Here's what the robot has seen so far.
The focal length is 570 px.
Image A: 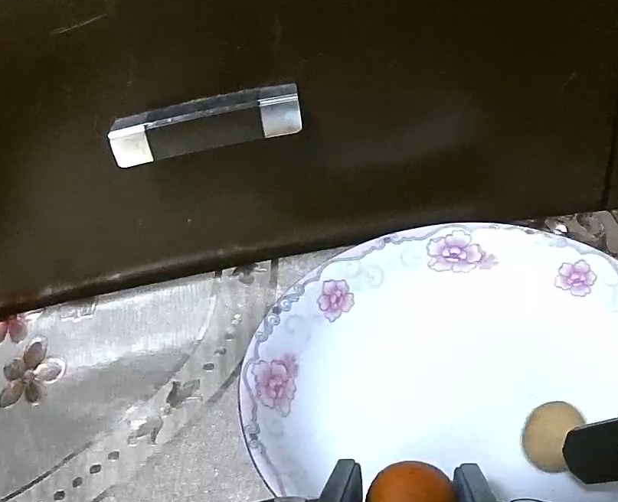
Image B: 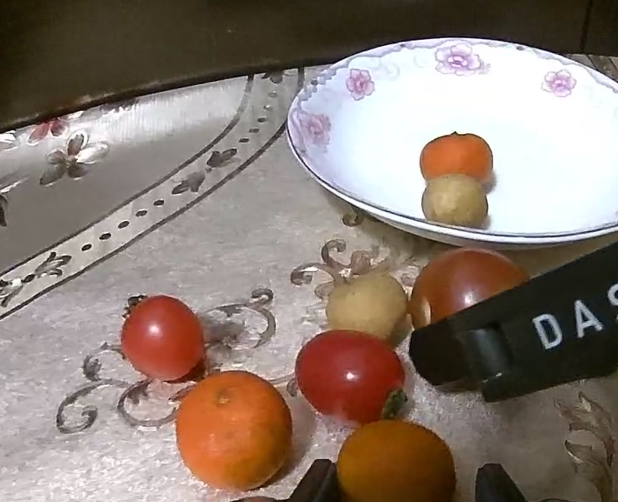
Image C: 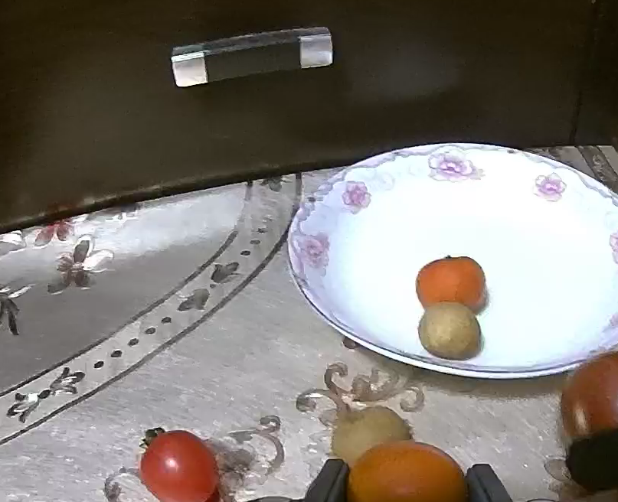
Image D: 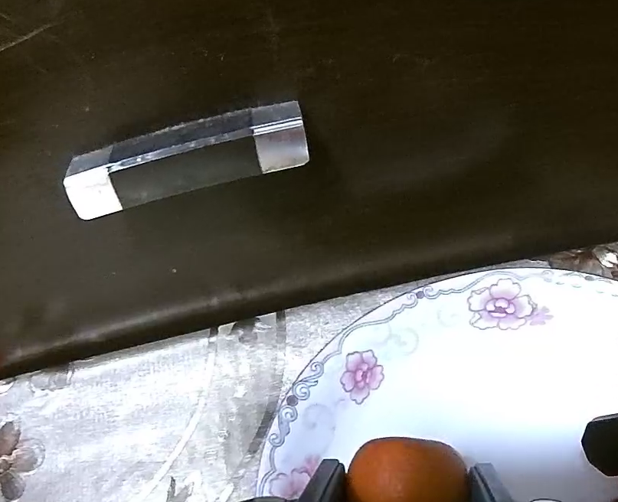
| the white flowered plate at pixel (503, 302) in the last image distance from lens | 21 centimeters. |
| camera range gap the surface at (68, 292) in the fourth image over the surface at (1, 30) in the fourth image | 7 centimeters. |
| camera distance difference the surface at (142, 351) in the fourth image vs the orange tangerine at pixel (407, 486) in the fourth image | 13 centimeters. |
